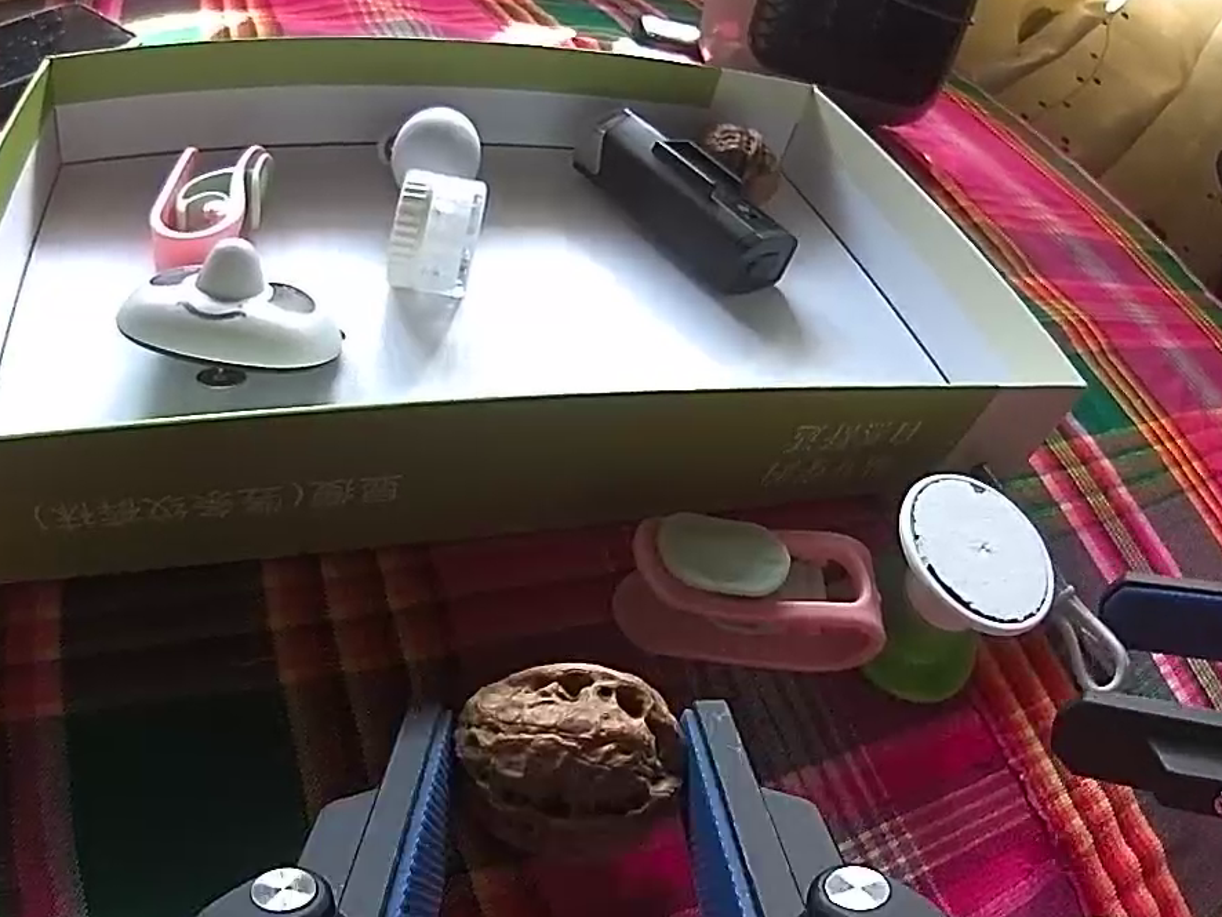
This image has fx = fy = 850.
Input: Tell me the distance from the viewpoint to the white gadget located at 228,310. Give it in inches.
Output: Roughly 5.6 in
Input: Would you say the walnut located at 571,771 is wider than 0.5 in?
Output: Yes
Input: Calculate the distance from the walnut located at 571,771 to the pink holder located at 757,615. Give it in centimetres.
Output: Roughly 4.3 cm
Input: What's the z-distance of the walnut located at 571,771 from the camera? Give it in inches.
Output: Roughly 4.1 in
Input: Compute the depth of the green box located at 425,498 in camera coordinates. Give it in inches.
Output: Roughly 5.4 in
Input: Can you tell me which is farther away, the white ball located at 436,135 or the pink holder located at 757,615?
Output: The white ball
